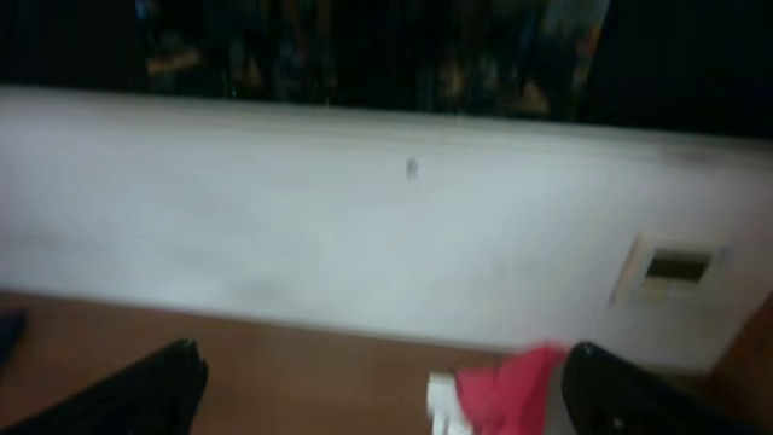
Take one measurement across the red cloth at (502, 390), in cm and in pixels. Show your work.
Actual size: about 14.2 cm
Opposite edges: (457, 390), (546, 390)
Size in the image = 546 - 457 = 89 px
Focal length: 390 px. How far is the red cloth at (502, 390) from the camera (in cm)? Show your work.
Distance = focal length * actual size / size in the image = 390 * 14.2 / 89 = 62.2 cm
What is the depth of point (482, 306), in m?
0.676
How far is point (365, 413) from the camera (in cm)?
58.7
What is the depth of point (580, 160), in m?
0.530
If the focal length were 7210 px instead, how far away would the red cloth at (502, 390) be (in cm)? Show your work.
Distance = focal length * actual size / size in the image = 7210 * 14.2 / 89 = 1150.4 cm
